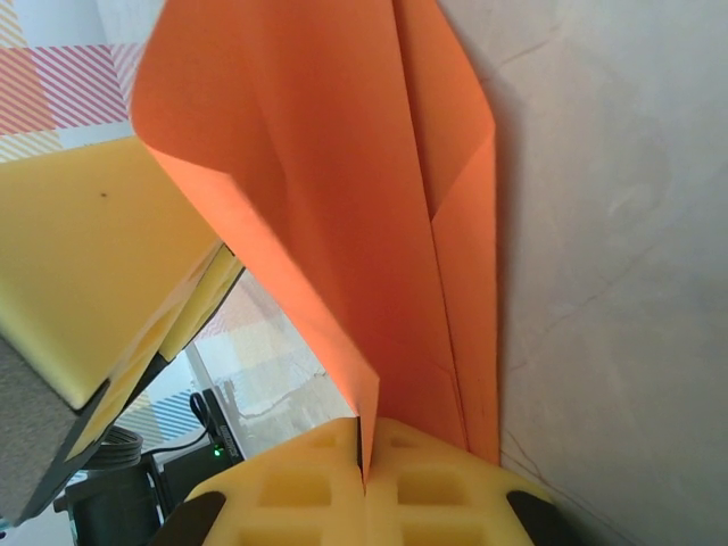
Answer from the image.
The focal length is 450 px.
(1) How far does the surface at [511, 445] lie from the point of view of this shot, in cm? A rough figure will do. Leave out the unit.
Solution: 7
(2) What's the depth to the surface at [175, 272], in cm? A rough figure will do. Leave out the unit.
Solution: 7
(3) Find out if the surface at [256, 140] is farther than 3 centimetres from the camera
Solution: Yes.
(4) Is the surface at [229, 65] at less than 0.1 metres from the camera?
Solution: Yes.
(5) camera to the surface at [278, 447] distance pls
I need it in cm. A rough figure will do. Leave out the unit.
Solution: 8
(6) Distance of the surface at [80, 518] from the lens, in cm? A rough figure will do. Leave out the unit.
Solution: 36
